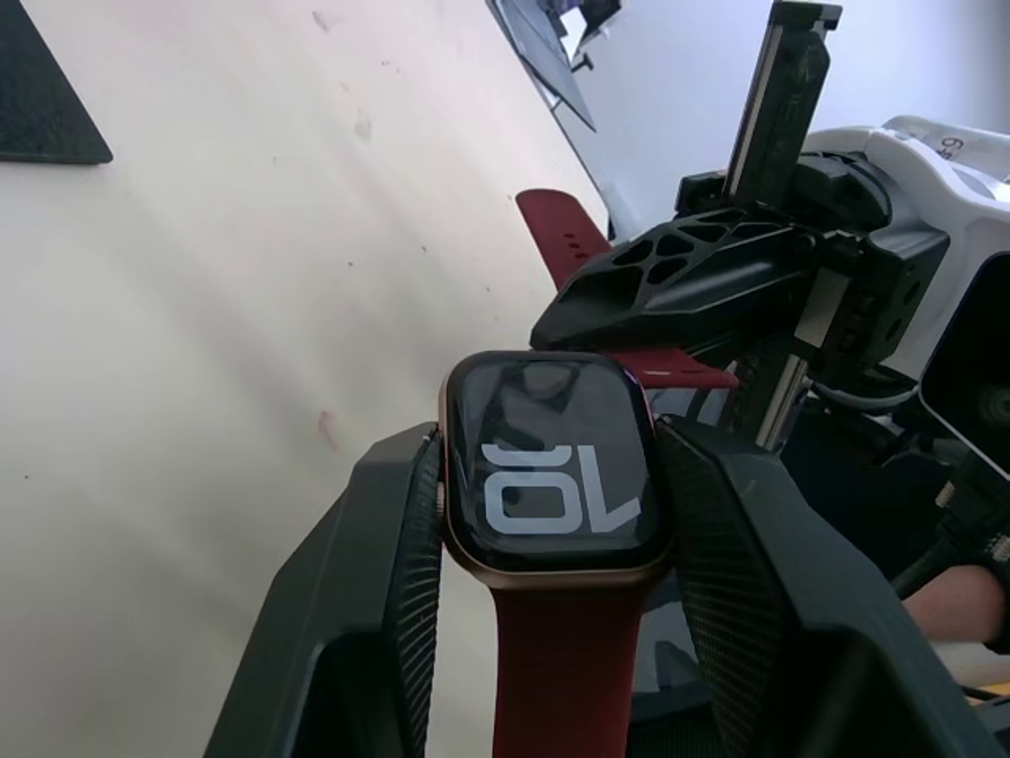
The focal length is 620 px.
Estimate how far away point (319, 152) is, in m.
0.213
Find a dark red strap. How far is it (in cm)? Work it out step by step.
Location: (565, 643)
Opposite edges: (499, 672), (632, 672)
Apparent size = 632 - 499 = 133 px
Real size ≈ 1.9 cm
Distance from the camera = focal length × real size / apparent size = 620 × 1.9 / 133 = 8.9 cm
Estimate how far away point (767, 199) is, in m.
0.144
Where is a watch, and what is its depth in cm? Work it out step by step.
Location: (556, 509)
Opposite edges: (455, 557), (671, 551)
Apparent size = √((671 - 455)² + (557 - 551)²) = 216 px
Real size ≈ 3.0 cm
Distance from the camera = focal length × real size / apparent size = 620 × 3.0 / 216 = 8.6 cm
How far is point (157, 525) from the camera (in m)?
0.107
